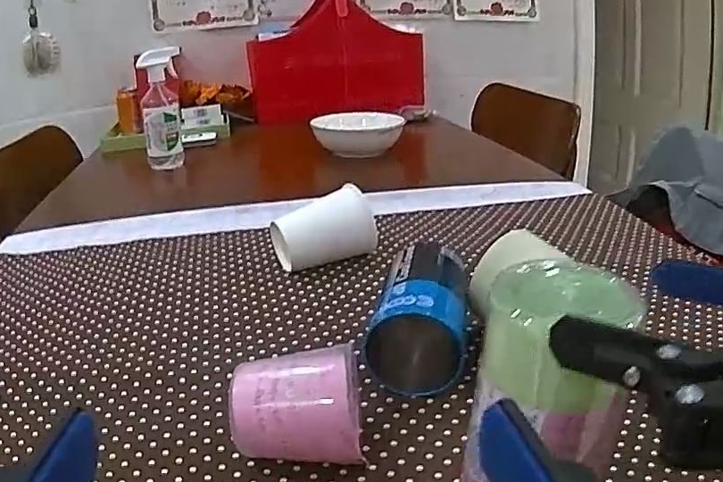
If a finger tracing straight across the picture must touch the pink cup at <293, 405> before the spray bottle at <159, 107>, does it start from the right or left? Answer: right
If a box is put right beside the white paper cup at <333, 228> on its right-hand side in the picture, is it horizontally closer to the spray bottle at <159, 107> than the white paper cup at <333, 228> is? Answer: no
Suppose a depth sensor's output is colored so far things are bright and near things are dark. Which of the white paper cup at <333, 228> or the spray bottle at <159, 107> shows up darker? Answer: the white paper cup
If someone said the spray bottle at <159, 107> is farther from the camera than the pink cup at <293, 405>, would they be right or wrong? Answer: right
